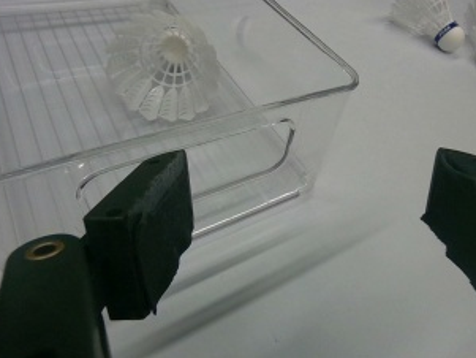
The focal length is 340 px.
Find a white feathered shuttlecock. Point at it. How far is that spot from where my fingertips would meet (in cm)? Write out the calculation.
Where the fingertips would meet: pixel (301, 172), depth ≈ 10.8 cm
White feathered shuttlecock: pixel (162, 68), depth ≈ 23.6 cm
Ahead = object depth − fingertip depth = 23.6 − 10.8 = 12.8 cm
Right of the fingertips ≈ -9.1 cm
Down from the fingertips ≈ -7.7 cm
Straight-line distance = √(ahead² + right² + down²) = √(12.8² + (-9.1)² + (-7.7)²) = 17.5 cm
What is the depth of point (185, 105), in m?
0.230
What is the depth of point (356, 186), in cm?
21.8
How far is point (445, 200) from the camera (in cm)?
9.2
